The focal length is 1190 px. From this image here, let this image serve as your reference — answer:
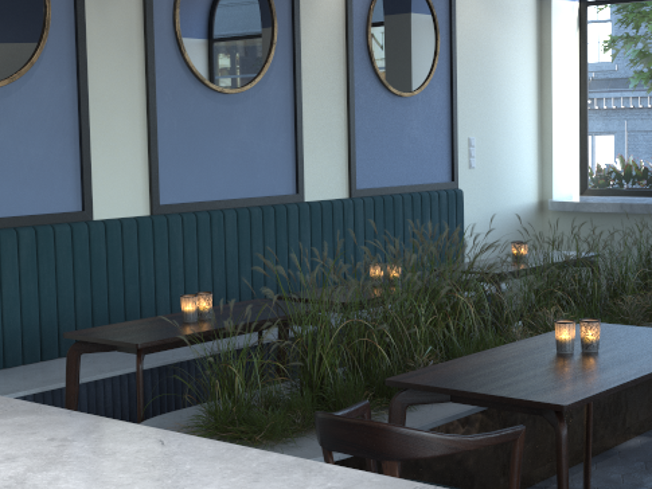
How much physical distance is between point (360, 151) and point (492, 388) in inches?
177

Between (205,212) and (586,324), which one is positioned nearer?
(586,324)

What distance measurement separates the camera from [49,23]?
617cm

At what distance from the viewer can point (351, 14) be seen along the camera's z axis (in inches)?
316

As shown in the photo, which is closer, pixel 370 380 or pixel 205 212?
pixel 370 380

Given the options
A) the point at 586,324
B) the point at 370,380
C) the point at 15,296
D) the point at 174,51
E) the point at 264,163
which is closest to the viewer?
the point at 586,324

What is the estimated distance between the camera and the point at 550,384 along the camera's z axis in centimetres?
391

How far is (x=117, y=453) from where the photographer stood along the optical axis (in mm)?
1888

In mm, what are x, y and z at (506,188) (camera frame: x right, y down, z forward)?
(1469, -455, 9675)

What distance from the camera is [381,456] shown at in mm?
3346

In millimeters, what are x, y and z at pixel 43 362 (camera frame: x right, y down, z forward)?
(-1449, 604, 6179)

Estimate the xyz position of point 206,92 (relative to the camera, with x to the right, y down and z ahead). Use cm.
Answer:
(-71, -90, 708)

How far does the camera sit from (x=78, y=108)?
636cm

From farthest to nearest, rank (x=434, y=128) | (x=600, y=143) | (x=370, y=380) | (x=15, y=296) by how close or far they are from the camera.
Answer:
(x=600, y=143), (x=434, y=128), (x=15, y=296), (x=370, y=380)

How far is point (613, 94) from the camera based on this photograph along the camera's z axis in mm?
10141

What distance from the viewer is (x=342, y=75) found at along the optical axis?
8028mm

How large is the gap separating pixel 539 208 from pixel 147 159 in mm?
4385

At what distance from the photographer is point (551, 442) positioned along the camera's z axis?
541cm

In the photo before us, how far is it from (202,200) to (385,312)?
91.8 inches

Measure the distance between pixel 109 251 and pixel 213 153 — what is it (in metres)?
1.01

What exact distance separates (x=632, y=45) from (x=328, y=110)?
11.1 feet

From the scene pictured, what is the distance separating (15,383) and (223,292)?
5.78ft

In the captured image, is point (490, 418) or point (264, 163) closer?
point (490, 418)
